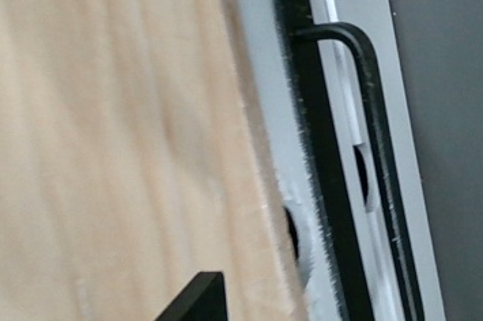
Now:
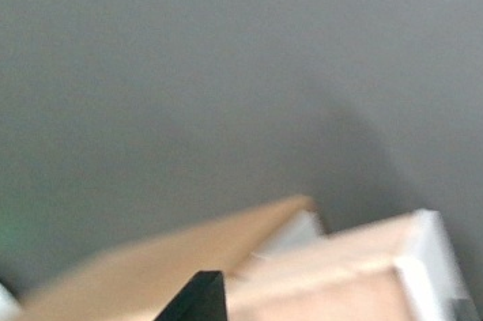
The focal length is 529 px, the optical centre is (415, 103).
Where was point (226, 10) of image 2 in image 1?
out of view
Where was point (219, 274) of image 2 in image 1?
on the gripper
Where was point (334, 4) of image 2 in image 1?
out of view
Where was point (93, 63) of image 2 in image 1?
out of view
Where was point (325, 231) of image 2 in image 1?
out of view
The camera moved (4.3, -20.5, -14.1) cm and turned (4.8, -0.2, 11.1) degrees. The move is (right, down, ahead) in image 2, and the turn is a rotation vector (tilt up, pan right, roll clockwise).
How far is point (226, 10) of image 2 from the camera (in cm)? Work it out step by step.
Same point in image 1: out of view, so can't triangulate
Depth by eye ≈ 49.9 cm
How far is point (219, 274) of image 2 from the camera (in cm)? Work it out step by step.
Same point in image 1: it moves with the camera, so can't triangulate
Depth by eye ≈ 14.8 cm
